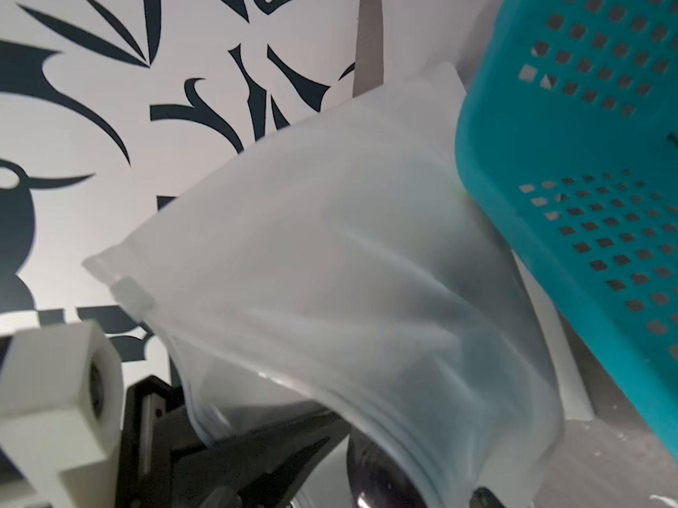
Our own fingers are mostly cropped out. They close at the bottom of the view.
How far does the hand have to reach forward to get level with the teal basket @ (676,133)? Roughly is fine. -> The teal basket lies ahead of the gripper tips, along the gripper axis, by 15 centimetres.
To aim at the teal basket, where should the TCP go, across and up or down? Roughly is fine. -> The sideways and vertical offset from the gripper's axis to the teal basket is 17 centimetres right and 8 centimetres up.
